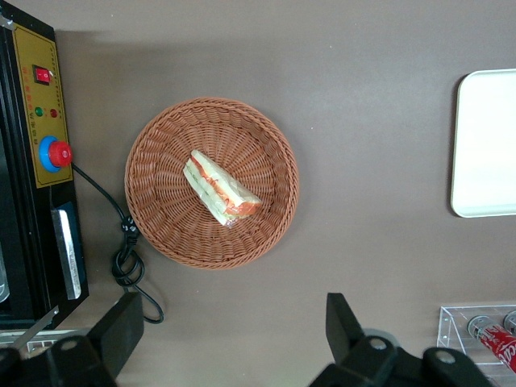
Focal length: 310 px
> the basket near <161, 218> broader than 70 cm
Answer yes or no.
No
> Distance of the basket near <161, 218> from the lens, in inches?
22.4 in or so.
